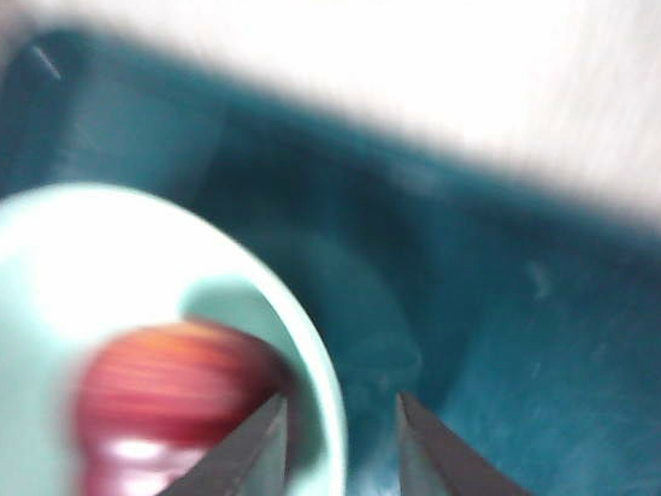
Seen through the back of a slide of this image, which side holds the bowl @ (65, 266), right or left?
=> right
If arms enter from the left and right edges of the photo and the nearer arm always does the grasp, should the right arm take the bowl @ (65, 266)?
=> no
